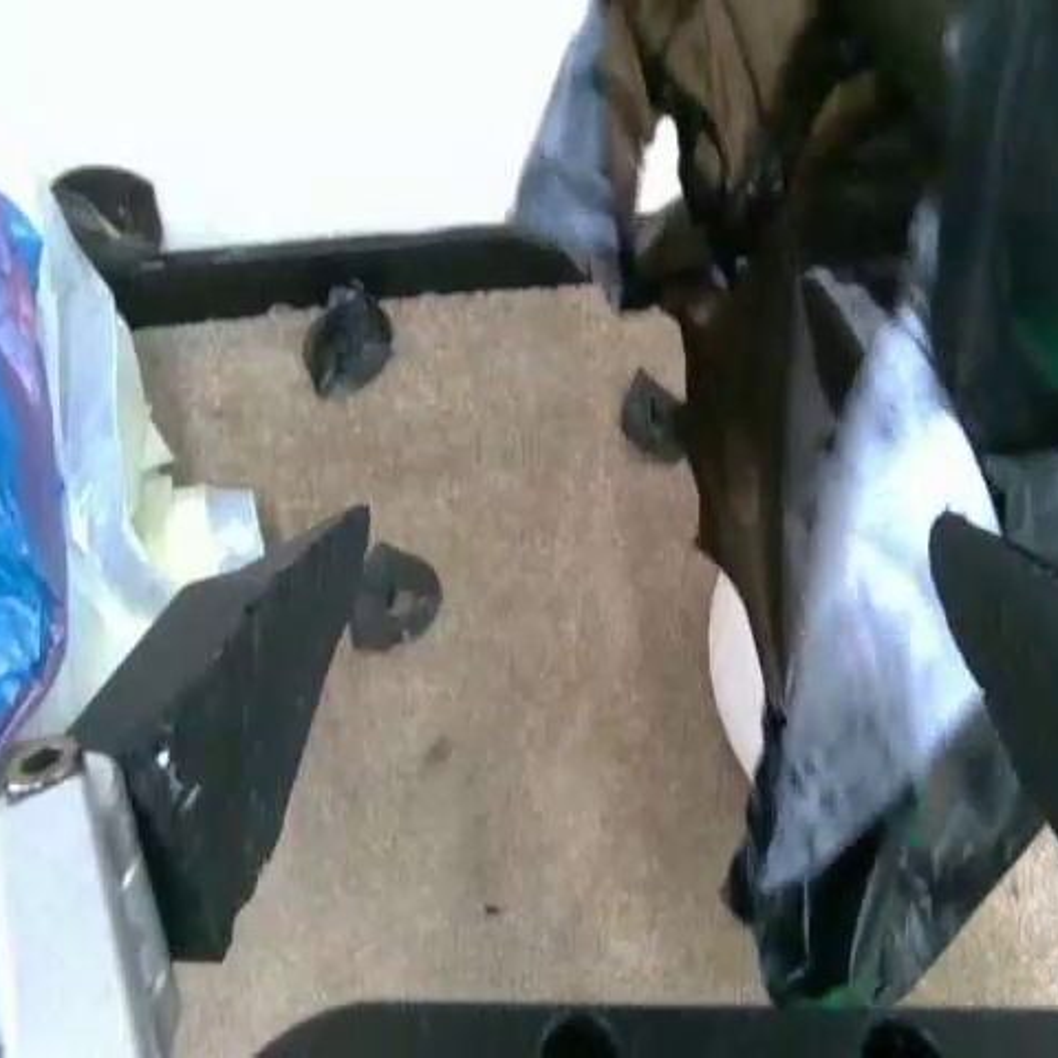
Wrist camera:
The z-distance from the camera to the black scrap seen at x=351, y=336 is 0.58 metres.
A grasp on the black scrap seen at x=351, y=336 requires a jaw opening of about 0.07 metres.
